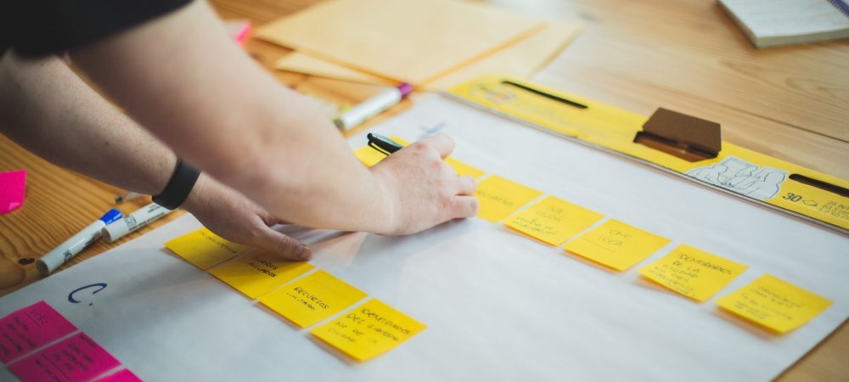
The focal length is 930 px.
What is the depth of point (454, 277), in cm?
92.2
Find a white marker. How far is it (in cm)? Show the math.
Pixel: (75, 244)
Opposite edges: (38, 272), (119, 210)
Size in the image = √((119 - 38)² + (272 - 210)²) = 102 px
Real size ≈ 10.7 cm
Depth = focal length · real size / size in the image = 930 · 10.7 / 102 = 97.6 cm
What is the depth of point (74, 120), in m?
0.95
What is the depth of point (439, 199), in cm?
97.9
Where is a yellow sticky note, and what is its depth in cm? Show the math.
Pixel: (368, 330)
Opposite edges: (312, 334), (423, 323)
Size in the image = √((423 - 312)² + (334 - 323)²) = 112 px
Real size ≈ 10.3 cm
Depth = focal length · real size / size in the image = 930 · 10.3 / 112 = 85.5 cm
